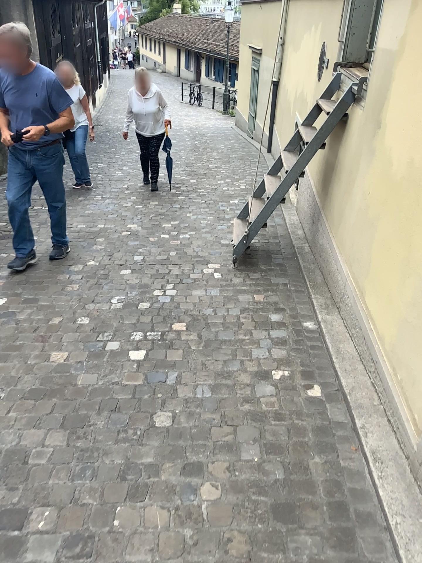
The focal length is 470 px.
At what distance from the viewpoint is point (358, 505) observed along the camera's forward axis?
165cm

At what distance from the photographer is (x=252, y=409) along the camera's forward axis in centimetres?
214

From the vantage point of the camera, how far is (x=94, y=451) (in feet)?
6.17

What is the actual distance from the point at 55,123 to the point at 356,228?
2.22 meters

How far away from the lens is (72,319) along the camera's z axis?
2.93 m

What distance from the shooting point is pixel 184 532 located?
5.09 feet

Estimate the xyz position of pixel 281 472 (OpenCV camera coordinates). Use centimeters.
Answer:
(27, 75, 179)

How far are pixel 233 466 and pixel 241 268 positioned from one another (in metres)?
2.06

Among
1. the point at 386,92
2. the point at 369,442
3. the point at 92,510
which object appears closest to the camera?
the point at 92,510

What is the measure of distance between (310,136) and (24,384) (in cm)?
246

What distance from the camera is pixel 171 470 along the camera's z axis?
70.6 inches

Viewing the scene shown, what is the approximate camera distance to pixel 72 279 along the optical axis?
351cm

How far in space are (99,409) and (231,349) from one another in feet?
2.68

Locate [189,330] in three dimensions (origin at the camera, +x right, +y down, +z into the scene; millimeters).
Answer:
(-127, 328, 2826)

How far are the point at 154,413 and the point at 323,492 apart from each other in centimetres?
79

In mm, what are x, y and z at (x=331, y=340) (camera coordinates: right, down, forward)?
(692, 372, 2670)

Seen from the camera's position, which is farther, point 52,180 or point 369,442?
point 52,180

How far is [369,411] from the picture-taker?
204 centimetres

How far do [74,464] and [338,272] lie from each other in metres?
1.97

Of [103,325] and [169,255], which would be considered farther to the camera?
[169,255]

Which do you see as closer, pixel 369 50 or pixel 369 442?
pixel 369 442

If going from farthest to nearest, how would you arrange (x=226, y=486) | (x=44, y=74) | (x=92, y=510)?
(x=44, y=74) → (x=226, y=486) → (x=92, y=510)

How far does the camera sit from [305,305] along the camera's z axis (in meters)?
3.13
